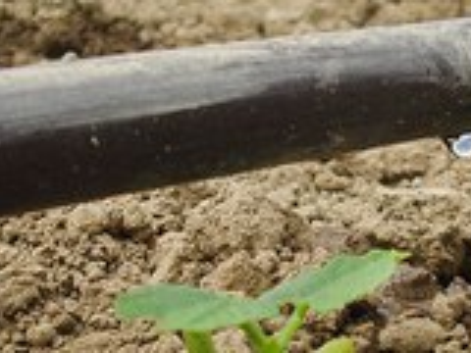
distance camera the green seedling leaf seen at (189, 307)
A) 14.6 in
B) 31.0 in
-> A) 14.6 in
